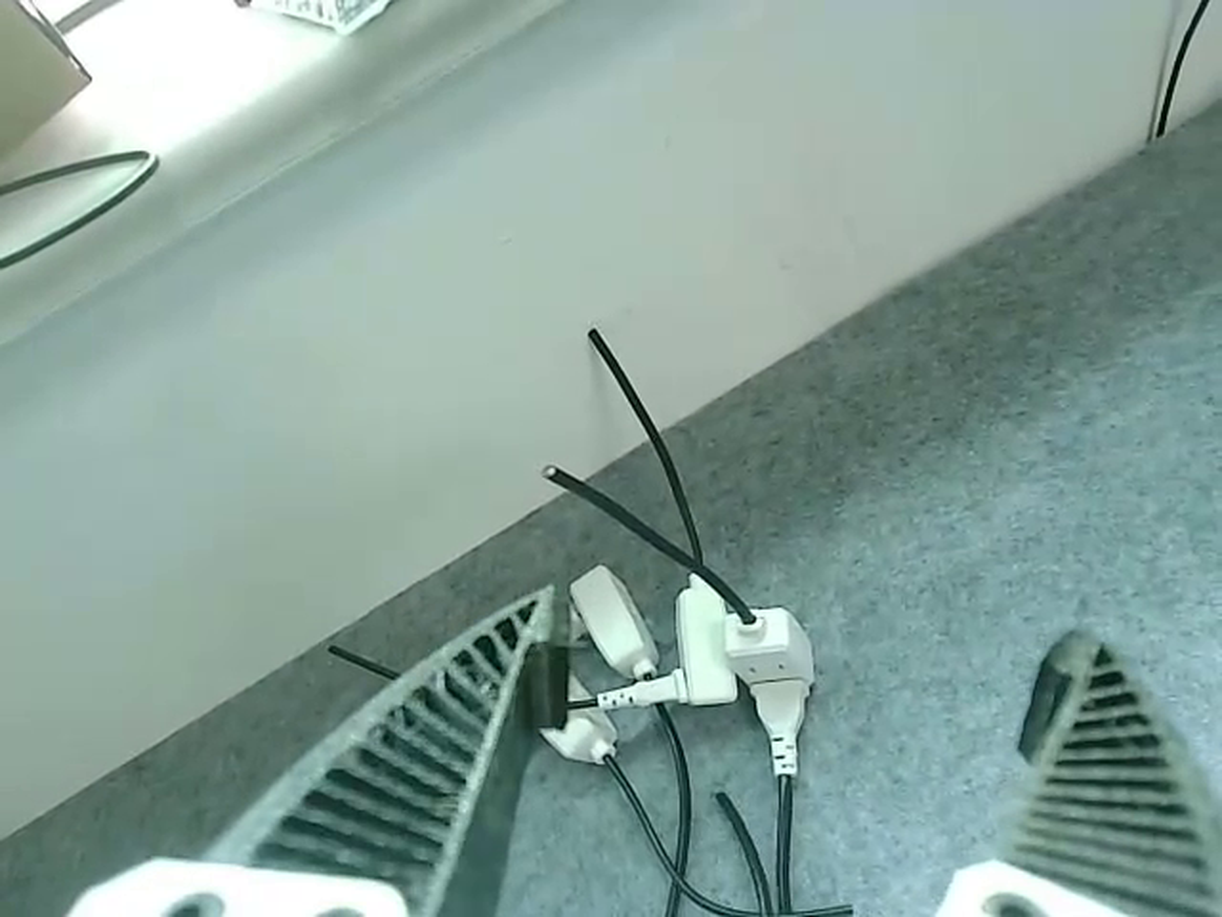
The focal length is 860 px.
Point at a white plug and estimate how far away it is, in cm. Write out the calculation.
Pixel: (604, 606)
Edges: (592, 640), (639, 611)
Size in pixels = sqrt((639 - 592)^2 + (640 - 611)^2) = 55 px
Actual size: about 2.6 cm
Distance from the camera = focal length * actual size / size in pixels = 860 * 2.6 / 55 = 40.7 cm
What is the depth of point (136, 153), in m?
0.297
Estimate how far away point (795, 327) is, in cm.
47.3
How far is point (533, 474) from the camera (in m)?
0.473
